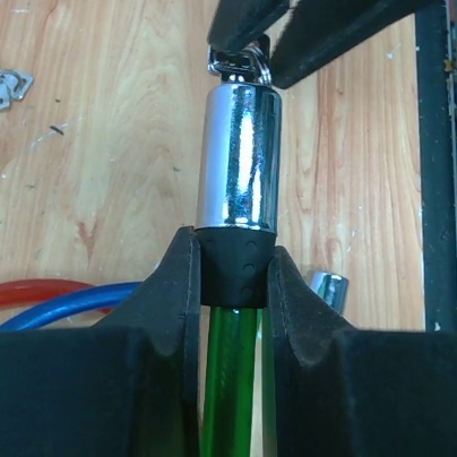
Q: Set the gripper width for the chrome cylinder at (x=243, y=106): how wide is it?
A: 0.8 inches
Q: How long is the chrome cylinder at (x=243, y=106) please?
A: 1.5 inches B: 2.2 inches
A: A
